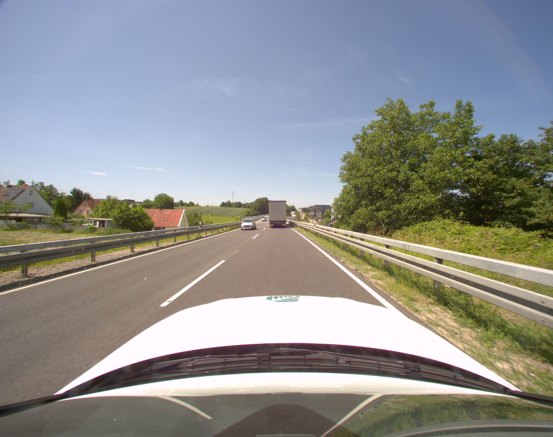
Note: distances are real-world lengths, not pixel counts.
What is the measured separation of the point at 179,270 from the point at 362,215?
15.1 m

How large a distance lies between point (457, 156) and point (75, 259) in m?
21.6

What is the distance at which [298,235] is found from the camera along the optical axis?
1799 centimetres

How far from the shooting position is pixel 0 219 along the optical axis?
103 ft

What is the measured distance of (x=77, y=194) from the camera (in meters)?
73.6

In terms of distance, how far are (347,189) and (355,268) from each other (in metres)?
17.2

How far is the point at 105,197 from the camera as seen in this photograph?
131 ft

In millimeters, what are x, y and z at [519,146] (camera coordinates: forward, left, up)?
(13755, -15894, 4620)

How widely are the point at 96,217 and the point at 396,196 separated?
4907 cm

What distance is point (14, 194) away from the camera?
38173 millimetres

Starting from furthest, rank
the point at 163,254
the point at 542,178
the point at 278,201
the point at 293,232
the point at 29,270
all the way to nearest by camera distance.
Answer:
the point at 278,201 > the point at 293,232 > the point at 542,178 > the point at 163,254 > the point at 29,270

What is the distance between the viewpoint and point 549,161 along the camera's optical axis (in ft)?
35.1

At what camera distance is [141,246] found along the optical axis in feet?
40.0

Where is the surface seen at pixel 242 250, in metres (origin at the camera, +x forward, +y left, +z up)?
(9.87, 1.82, -1.57)

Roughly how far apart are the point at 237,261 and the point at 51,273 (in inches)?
211

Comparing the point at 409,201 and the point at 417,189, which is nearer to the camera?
the point at 409,201

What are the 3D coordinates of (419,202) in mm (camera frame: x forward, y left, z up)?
(14416, -9670, 1044)

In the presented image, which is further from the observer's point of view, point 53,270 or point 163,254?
point 163,254

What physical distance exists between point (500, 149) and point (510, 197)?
3461 mm

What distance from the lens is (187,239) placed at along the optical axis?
15.5 meters

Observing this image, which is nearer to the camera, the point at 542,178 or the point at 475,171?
the point at 542,178

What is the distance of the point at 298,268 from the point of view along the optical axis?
6235mm

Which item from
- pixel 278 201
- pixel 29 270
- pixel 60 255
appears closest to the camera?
pixel 29 270
